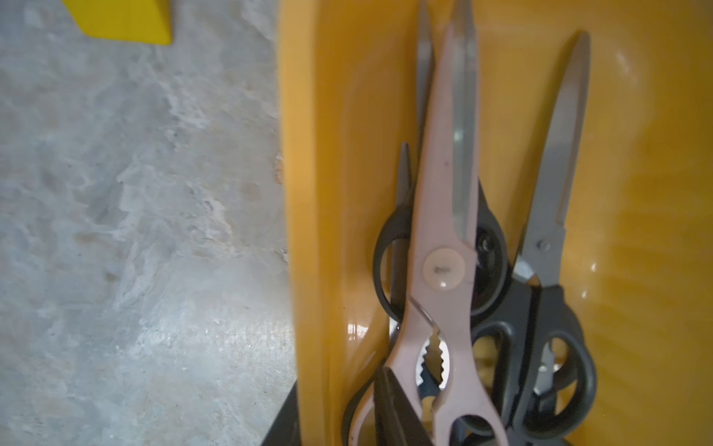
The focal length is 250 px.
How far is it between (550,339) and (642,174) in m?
0.08

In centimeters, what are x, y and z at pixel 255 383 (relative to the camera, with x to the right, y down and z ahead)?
(-5.0, 7.6, 13.5)

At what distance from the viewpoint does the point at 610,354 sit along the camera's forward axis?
5.37 inches

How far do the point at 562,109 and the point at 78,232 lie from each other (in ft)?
0.70

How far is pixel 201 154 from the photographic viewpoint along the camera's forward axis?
0.350ft

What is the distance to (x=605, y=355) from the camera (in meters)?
0.14

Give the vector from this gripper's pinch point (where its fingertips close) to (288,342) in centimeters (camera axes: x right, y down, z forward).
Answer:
(-3.2, 0.4, 3.6)

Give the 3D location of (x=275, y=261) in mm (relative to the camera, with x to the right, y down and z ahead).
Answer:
(-35, 14, 121)

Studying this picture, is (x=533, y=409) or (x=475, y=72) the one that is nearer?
(x=475, y=72)

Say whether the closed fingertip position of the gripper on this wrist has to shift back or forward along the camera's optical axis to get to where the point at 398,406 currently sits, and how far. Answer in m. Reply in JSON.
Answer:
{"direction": "back", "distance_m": 0.024}

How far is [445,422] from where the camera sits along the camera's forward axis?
0.365 ft

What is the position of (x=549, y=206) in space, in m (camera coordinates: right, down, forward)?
(0.090, -0.010, 0.112)

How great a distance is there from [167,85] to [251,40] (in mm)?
38

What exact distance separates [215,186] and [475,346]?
152 mm

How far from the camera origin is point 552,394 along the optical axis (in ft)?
0.42

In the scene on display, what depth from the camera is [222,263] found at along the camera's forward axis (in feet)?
0.39

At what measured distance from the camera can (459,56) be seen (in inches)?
3.46

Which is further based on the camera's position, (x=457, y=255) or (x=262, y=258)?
(x=262, y=258)

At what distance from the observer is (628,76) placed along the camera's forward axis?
10.8 cm

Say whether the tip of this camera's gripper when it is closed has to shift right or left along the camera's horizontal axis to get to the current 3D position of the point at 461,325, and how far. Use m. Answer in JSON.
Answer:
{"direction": "right", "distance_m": 0.045}

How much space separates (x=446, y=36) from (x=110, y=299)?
175 mm

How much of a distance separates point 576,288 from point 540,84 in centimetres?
10.2

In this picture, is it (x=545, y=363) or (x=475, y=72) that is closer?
(x=475, y=72)

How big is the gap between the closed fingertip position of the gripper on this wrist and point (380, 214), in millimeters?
61

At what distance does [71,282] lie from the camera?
4.44 inches
